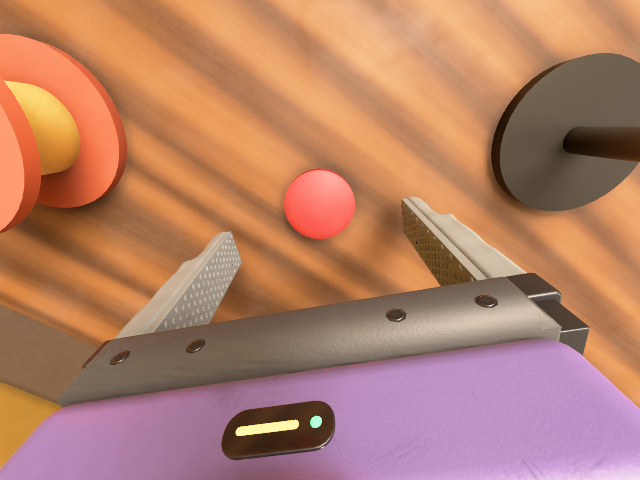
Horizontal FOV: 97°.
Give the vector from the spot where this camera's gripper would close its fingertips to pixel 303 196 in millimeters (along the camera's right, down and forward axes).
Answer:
(-9, -23, 0)

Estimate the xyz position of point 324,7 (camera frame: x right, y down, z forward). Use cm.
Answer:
(0.2, -12.9, 15.7)

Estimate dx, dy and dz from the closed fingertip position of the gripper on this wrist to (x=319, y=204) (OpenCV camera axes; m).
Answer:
(0.001, -0.018, 0.002)

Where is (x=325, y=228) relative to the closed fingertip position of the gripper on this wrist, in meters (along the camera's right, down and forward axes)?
(0.005, -0.003, 0.008)

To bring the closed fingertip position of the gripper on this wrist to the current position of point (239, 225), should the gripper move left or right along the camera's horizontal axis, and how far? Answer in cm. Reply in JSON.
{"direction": "left", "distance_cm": 5.7}

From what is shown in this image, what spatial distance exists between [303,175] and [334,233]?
1.78 inches

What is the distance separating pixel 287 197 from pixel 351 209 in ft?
0.14

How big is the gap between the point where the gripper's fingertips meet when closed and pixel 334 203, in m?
0.02

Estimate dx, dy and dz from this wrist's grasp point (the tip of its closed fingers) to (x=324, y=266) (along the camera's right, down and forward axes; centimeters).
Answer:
(0.5, 2.6, 3.3)

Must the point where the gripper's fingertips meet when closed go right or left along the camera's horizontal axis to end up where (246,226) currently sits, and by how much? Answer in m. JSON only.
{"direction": "left", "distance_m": 0.052}

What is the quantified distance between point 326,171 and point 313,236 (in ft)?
0.15

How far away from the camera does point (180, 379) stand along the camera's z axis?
6.2 centimetres

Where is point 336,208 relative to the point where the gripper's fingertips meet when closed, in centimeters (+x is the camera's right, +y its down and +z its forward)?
(1.3, -1.6, 0.3)

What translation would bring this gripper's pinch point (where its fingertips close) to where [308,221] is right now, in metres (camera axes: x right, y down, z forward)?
(-0.006, -0.007, 0.007)

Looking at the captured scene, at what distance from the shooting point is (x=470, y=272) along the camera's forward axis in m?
0.10

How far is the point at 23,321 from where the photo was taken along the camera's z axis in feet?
4.09

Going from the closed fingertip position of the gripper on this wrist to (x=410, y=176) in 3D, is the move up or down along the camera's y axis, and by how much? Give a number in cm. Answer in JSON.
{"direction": "up", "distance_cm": 3.8}

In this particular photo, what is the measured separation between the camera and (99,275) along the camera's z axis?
0.23 metres

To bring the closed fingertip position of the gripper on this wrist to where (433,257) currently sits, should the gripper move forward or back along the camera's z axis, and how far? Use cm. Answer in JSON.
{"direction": "back", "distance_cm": 5.7}

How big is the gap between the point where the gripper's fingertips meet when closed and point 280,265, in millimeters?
51
